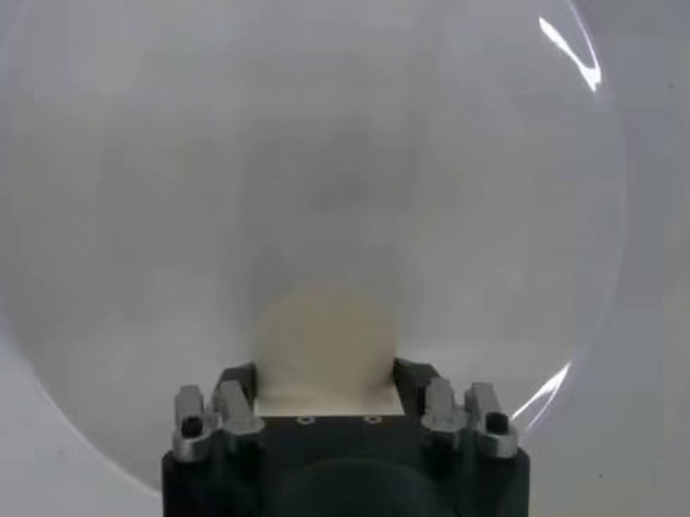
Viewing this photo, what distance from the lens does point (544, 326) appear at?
275 millimetres

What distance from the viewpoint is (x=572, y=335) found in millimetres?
280

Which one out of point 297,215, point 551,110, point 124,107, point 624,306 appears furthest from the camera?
point 624,306

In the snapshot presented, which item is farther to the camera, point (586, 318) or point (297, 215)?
point (586, 318)

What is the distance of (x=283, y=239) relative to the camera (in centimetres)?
23.2

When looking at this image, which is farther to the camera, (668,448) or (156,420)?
(668,448)

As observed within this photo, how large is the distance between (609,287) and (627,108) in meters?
0.109

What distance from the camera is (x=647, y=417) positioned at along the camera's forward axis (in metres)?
0.317

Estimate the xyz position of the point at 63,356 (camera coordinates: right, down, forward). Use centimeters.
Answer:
(-12.7, 4.4, 19.7)

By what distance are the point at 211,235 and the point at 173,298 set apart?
0.116 ft

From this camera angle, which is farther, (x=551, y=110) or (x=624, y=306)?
(x=624, y=306)

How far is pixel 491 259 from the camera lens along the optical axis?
26.5 cm

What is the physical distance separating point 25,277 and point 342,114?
0.164 metres

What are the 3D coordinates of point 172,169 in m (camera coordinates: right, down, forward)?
(-0.081, -0.042, 0.211)

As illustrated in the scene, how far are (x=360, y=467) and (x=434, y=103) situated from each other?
18.7cm

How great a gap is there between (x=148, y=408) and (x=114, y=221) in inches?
3.57

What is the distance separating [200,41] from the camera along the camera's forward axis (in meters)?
0.208

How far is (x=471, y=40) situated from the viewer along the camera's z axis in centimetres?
24.7

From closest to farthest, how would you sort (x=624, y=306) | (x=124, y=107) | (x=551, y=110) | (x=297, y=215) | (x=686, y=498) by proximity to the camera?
1. (x=124, y=107)
2. (x=297, y=215)
3. (x=551, y=110)
4. (x=624, y=306)
5. (x=686, y=498)

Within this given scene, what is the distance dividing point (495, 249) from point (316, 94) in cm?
12.8

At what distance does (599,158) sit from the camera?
0.857ft

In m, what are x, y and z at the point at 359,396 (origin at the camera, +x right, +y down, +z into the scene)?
(0.007, 0.068, 0.226)

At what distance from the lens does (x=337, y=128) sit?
23.5 cm
